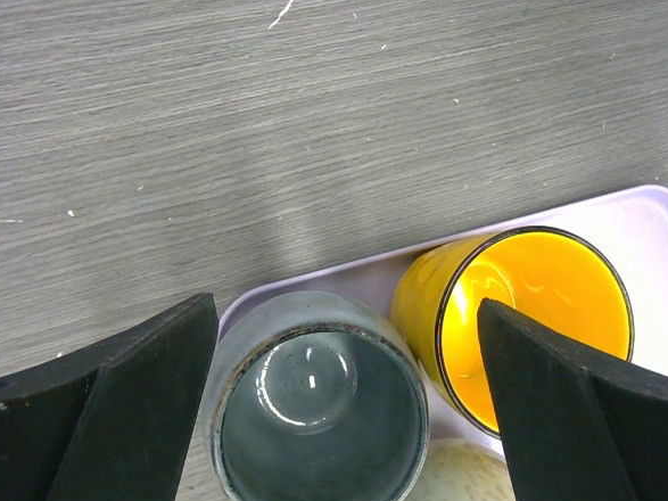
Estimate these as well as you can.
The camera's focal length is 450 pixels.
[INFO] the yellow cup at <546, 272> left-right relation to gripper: right
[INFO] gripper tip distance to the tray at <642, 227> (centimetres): 23.7
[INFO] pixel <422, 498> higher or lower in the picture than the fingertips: lower
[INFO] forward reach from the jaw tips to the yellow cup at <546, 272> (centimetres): 4.9
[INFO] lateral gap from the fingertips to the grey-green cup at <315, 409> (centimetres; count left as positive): 1.8
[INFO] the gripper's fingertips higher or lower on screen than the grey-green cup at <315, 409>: higher
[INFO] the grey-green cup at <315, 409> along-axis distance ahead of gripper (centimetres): 0.5
